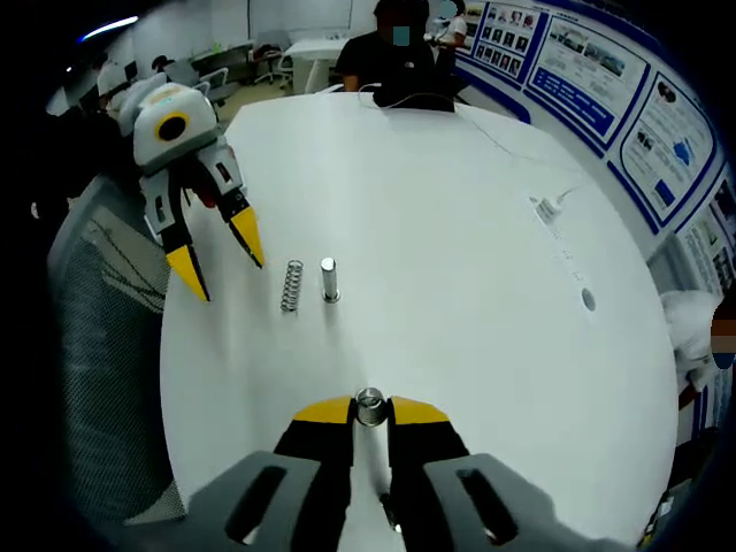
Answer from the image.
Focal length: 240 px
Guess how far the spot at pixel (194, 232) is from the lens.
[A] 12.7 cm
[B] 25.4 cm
B
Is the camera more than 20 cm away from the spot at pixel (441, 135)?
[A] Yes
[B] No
A
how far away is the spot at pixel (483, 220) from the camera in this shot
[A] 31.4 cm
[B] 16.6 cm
A
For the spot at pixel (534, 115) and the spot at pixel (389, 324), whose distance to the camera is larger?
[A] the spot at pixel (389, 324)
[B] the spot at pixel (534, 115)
B
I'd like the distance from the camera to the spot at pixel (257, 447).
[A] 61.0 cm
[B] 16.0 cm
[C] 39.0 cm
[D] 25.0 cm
B
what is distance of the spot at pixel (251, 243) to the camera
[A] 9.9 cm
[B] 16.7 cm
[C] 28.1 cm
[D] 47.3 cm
B
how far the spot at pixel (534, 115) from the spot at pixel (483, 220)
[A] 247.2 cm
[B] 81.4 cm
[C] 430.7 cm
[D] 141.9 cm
A
